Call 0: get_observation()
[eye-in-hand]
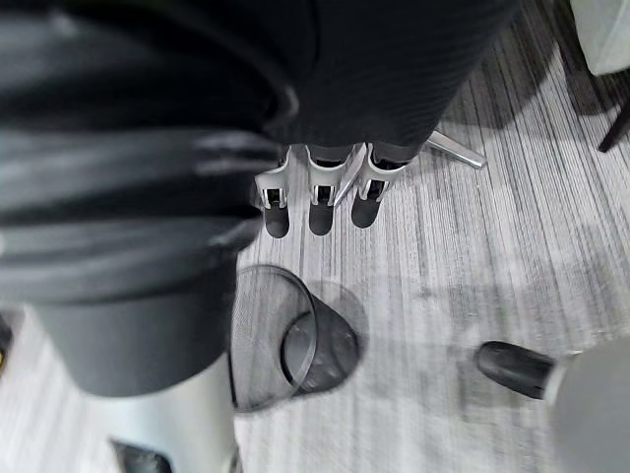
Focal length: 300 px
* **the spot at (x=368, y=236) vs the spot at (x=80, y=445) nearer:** spot at (x=368, y=236)
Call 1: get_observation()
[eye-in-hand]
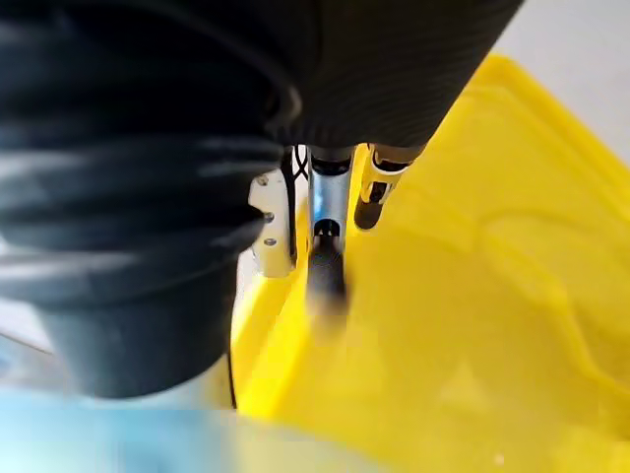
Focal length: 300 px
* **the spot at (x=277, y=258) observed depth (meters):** 0.138
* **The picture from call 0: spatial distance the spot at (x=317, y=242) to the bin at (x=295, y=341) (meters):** 0.232
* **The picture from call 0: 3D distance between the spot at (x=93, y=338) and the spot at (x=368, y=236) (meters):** 0.636
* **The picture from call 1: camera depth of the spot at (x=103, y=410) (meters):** 0.062
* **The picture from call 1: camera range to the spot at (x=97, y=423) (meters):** 0.069
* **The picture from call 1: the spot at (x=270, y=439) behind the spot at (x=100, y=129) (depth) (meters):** 0.070
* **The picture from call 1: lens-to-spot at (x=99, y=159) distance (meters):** 0.042
